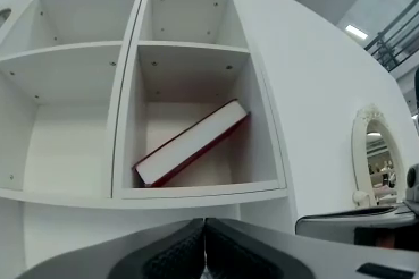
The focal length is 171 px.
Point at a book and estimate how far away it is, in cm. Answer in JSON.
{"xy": [191, 142], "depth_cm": 33.2}
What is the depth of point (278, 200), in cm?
29.6
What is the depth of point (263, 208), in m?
0.349
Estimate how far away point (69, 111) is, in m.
0.489
